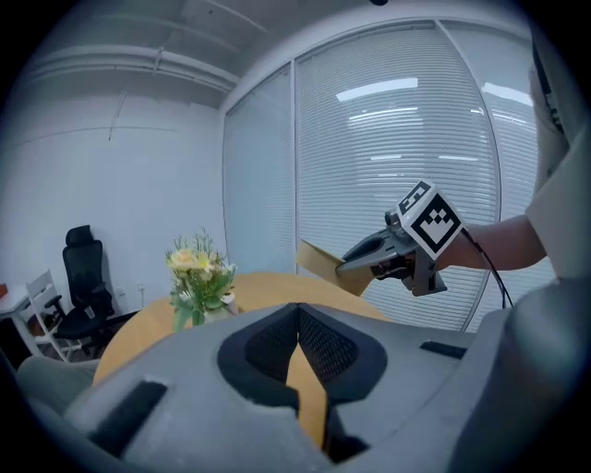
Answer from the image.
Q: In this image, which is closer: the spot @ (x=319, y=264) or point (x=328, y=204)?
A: The spot @ (x=319, y=264)
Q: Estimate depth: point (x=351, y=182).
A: 68.5cm
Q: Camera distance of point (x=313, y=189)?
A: 82.7cm
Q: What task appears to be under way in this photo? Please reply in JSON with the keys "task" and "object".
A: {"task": "holding an object with a hand-held gripper beside a table", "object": "flat-sided brown item, possibly paper or cardboard"}
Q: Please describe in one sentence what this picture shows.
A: A wide-angle view over a gripper's dark jaws shows a round wooden table with a bouquet of flowers, a person's arm with another gripper holding a brown item, and a room with chairs and glass panels with blinds.
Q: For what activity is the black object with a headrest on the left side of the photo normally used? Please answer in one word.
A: Sitting
